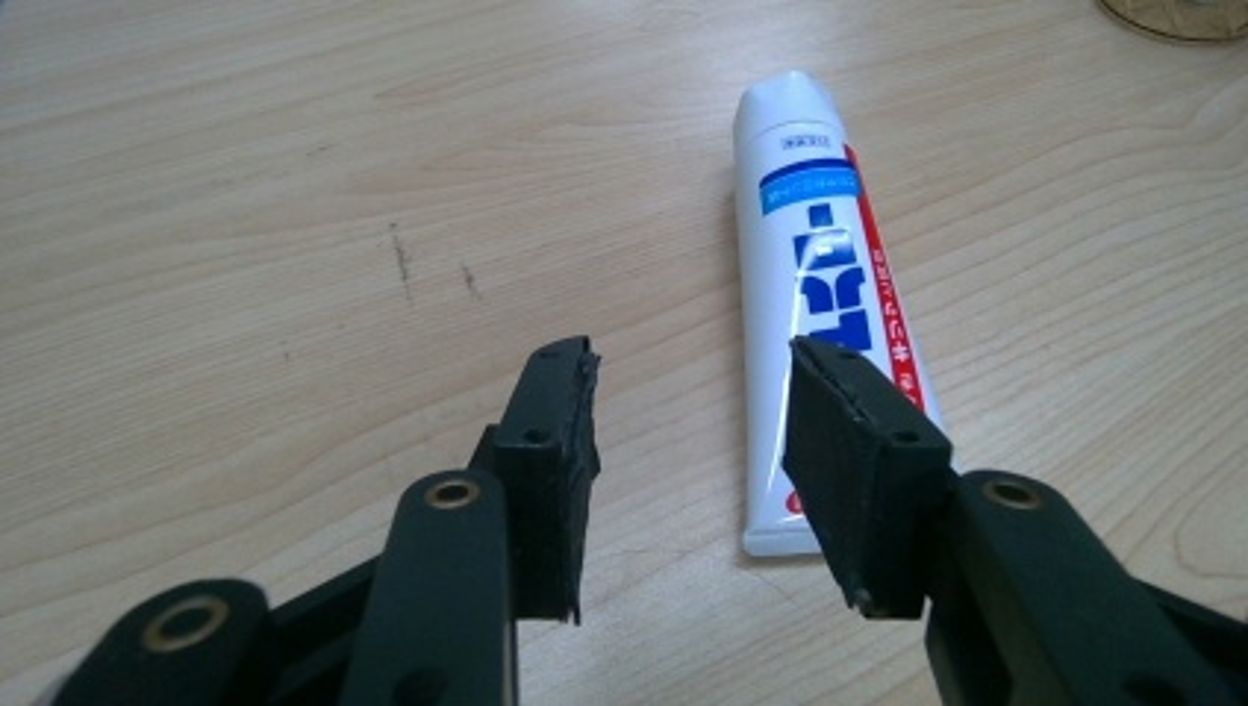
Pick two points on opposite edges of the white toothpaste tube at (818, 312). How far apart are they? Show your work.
Actual span ≈ 4.3 cm
Edge pixels: (742, 314), (898, 310)
Apparent span = √((898 - 742)² + (314 - 310)²) = 156 px
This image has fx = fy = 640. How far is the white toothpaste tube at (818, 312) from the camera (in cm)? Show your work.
Distance from the camera = focal length × actual span / apparent span = 640 × 4.3 / 156 = 17.6 cm
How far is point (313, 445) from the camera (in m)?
0.188
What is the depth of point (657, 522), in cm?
17.3
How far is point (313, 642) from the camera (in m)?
0.064
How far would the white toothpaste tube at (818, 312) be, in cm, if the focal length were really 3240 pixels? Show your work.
Distance from the camera = focal length × actual span / apparent span = 3240 × 4.3 / 156 = 89.3 cm
